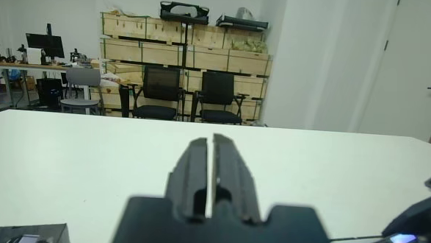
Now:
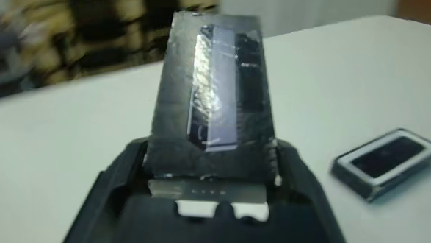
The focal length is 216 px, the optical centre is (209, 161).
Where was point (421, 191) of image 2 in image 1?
out of view
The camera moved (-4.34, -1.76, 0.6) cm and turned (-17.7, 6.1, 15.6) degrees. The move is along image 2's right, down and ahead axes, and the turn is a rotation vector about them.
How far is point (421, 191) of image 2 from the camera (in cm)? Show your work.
In image 1: out of view, so can't triangulate
Depth ≈ 22.4 cm
